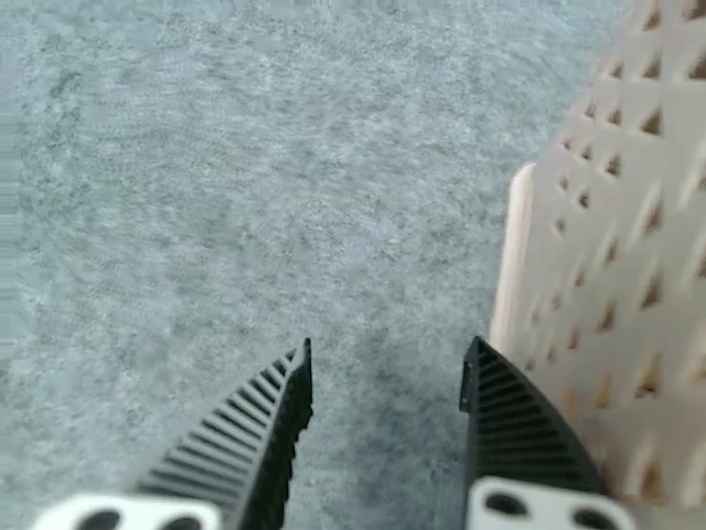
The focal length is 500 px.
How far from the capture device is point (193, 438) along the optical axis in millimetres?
93

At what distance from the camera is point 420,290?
17.7 cm

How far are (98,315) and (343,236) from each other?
8.7 cm

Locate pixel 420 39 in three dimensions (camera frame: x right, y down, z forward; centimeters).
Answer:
(3.0, -8.8, 20.0)

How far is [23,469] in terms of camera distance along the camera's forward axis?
157mm

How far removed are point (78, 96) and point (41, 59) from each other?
2.2cm

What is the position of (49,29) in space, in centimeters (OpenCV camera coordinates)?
(-11.3, -8.9, 19.2)

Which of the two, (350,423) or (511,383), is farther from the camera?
(350,423)

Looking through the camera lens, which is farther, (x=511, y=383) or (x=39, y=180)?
(x=39, y=180)

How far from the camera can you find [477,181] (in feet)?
0.617

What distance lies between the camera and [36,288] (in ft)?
0.556

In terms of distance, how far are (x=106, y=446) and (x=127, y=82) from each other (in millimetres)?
129

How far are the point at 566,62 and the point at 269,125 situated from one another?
12.2 centimetres

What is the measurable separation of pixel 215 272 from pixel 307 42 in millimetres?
97

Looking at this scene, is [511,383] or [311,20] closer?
[511,383]

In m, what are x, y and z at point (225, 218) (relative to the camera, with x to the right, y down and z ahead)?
(-0.043, -0.016, 0.179)

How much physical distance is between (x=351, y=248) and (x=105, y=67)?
0.115m

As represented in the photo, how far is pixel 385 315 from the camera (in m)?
0.174

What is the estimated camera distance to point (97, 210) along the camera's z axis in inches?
6.95

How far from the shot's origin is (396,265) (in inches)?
7.03

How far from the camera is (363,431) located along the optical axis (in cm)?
16.2
